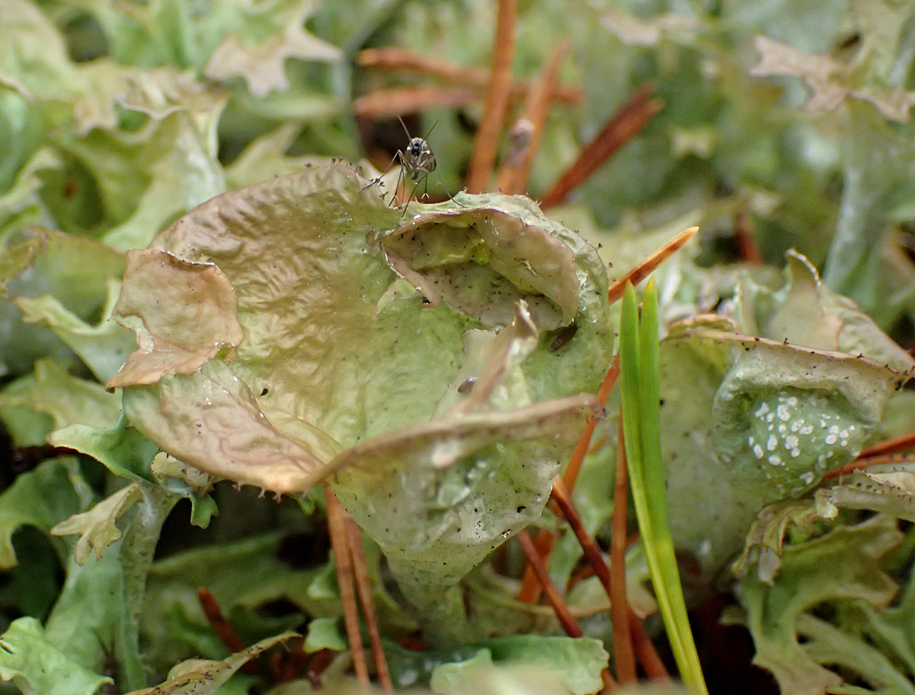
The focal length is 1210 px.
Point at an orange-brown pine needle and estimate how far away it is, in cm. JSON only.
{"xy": [620, 566], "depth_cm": 7.0}
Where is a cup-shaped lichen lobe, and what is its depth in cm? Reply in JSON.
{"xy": [388, 359], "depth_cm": 6.8}
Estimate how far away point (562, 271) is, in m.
0.06
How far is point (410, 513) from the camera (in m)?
0.06
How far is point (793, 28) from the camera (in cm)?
10.0
